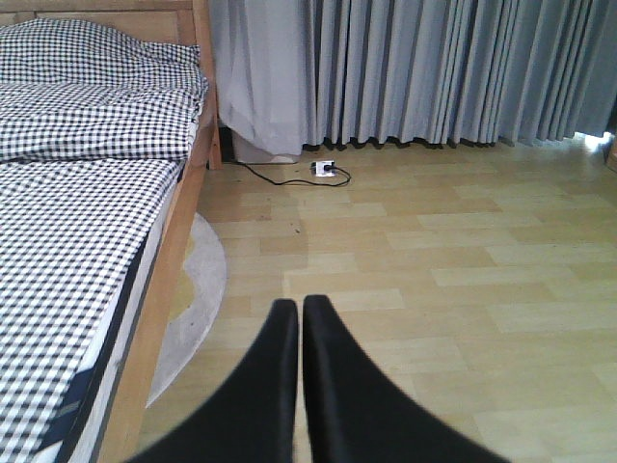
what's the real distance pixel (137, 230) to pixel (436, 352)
around 0.87 m
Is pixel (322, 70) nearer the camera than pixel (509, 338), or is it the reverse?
pixel (509, 338)
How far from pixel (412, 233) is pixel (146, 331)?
around 1.20 m
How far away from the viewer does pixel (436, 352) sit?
around 1.35 m
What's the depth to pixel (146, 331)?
around 0.94 m
